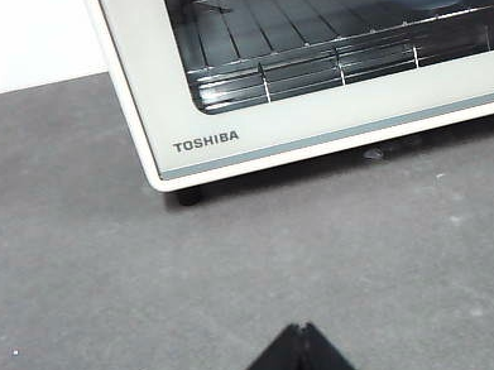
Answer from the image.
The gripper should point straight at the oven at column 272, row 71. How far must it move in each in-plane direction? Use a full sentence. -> Before approaching the oven at column 272, row 71, the arm must first move 18 mm to the left and 37 mm up.
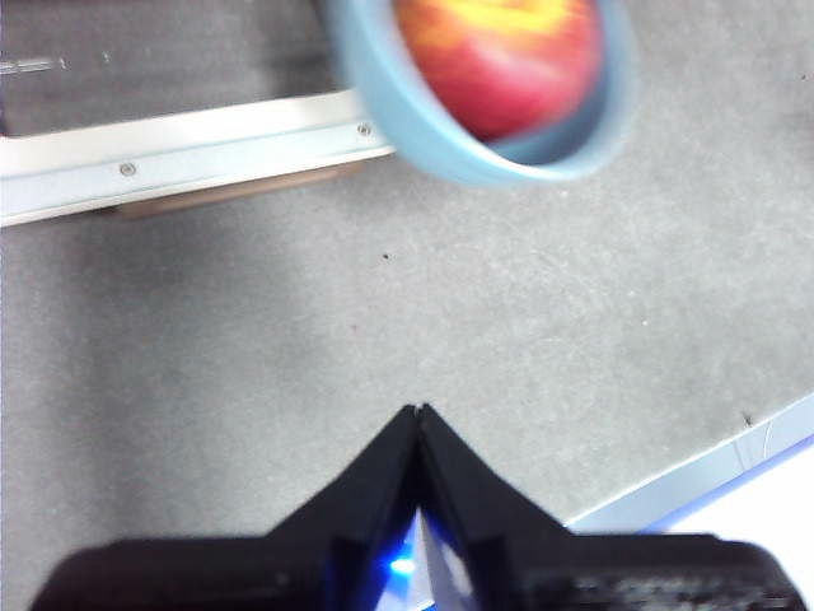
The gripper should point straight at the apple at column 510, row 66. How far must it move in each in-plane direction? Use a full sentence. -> Before approaching the apple at column 510, row 66, the arm must first move 39 mm to the right and 80 mm up.
